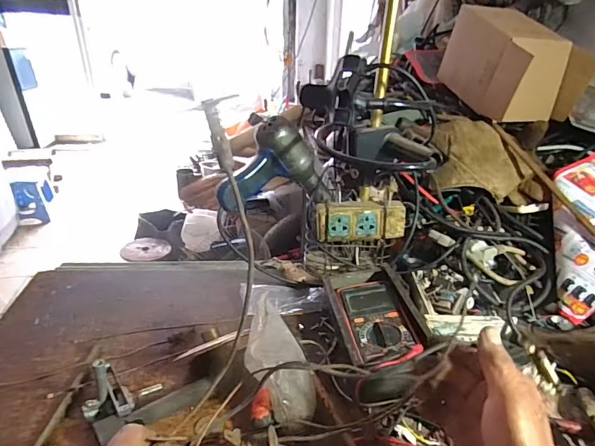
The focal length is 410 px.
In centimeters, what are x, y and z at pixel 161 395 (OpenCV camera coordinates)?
(-14.9, 19.3, 45.8)

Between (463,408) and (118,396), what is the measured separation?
0.337 meters

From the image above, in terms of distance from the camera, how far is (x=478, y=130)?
29.03 inches

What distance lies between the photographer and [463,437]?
0.336m

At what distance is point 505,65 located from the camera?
712mm

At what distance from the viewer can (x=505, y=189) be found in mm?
680

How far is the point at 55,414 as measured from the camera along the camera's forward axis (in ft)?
1.384

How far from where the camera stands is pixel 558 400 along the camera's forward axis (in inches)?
17.34

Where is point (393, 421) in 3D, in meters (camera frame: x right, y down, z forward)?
(0.109, 0.223, 0.437)

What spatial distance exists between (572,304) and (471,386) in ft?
0.992

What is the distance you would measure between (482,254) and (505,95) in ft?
0.997

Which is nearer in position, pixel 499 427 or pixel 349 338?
pixel 499 427

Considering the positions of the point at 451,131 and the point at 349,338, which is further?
the point at 451,131

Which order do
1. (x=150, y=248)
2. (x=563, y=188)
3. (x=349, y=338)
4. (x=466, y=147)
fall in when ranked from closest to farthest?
(x=349, y=338) < (x=563, y=188) < (x=466, y=147) < (x=150, y=248)

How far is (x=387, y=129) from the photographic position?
2.000ft

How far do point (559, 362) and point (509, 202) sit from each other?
11.98 inches

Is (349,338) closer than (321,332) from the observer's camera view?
Yes

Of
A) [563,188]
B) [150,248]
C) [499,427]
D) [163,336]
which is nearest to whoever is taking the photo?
[499,427]

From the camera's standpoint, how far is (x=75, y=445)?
15.85 inches

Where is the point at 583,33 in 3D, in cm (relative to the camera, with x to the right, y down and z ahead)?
(75.8, -49.4, 108.0)

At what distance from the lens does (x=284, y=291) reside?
2.078 feet

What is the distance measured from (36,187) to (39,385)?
91.63 inches

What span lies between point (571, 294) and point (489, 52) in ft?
1.497
